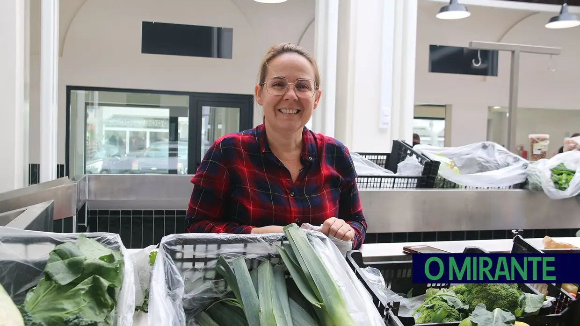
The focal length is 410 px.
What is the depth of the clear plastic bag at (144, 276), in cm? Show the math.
Endpoints: (151, 245), (137, 307)
Physical size: about 14.9 cm
Apparent size = sqrt((151 - 137)^2 + (307 - 245)^2) = 64 px
Distance = focal length * physical size / apparent size = 410 * 14.9 / 64 = 95.5 cm
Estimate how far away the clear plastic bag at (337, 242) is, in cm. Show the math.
Endpoints: (303, 223), (346, 253)
Physical size: about 14.6 cm
Apparent size = sqrt((346 - 303)^2 + (253 - 223)^2) = 52 px
Distance = focal length * physical size / apparent size = 410 * 14.6 / 52 = 115.1 cm
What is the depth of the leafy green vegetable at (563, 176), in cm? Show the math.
Endpoints: (568, 168), (555, 188)
Physical size: about 15.1 cm
Apparent size = sqrt((568 - 555)^2 + (188 - 168)^2) = 24 px
Distance = focal length * physical size / apparent size = 410 * 15.1 / 24 = 258.0 cm
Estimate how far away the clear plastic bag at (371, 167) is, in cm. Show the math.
Endpoints: (350, 152), (394, 175)
Physical size: about 32.2 cm
Apparent size = sqrt((394 - 350)^2 + (175 - 152)^2) = 50 px
Distance = focal length * physical size / apparent size = 410 * 32.2 / 50 = 264.0 cm
